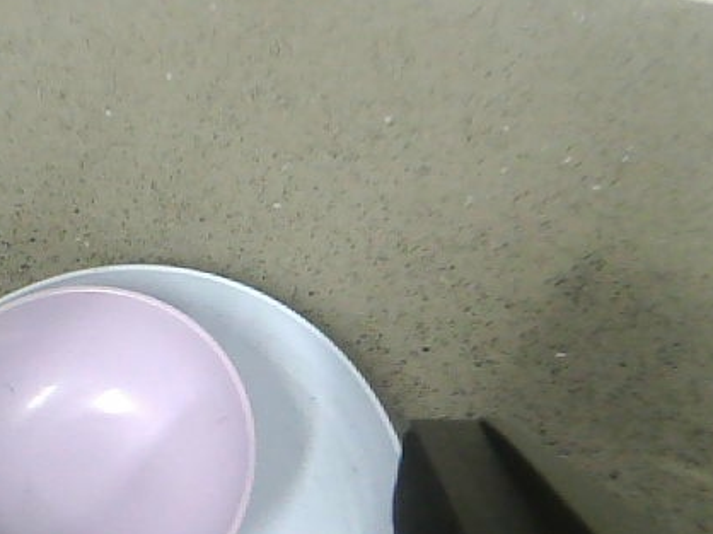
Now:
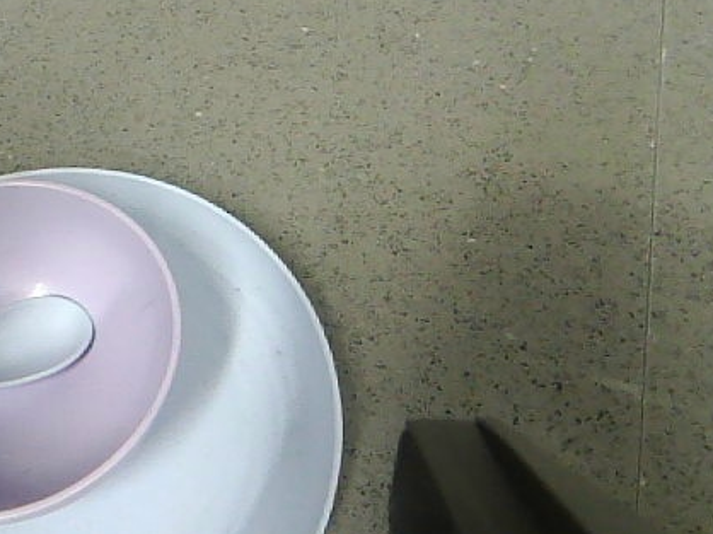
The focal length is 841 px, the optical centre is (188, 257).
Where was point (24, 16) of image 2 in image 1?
[105, 97]
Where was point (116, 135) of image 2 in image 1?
[193, 225]
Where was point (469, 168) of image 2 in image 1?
[559, 275]
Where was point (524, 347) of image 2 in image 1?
[615, 475]
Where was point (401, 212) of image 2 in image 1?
[486, 320]
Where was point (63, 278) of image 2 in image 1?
[137, 381]
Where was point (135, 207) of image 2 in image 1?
[211, 308]
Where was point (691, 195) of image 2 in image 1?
out of view
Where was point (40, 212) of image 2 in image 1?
[117, 316]
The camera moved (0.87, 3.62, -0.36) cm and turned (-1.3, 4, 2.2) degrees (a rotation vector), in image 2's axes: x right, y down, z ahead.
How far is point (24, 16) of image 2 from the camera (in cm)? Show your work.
Match in image 1: (105, 97)
Lens distortion: small
With the camera's turn undone = (105, 97) rotated by (1.3, -4, -2.2) degrees = (38, 80)
Parallax in y = 80 - 16 = 64 px
Pixels from centre = 80 - 257 = -177 px
Depth = (focal length * move down - pixels from centre * move ahead) / parallax = (841 * 3.62 - (-177) * (-0.36)) / 64 = (3044.42 - 63.72) / 64 = 2980.7 / 64 = 46.6 cm
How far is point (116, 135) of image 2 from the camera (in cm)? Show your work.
Match in image 1: (193, 225)
Lens distortion: small
With the camera's turn undone = (193, 225) rotated by (1.3, -4, -2.2) degrees = (133, 207)
Parallax in y = 207 - 135 = 72 px
Pixels from centre = 207 - 257 = -50 px
Depth = (focal length * move down - pixels from centre * move ahead) / parallax = (841 * 3.62 - (-50) * (-0.36)) / 72 = (3044.42 - 18) / 72 = 3026.42 / 72 = 42.0 cm
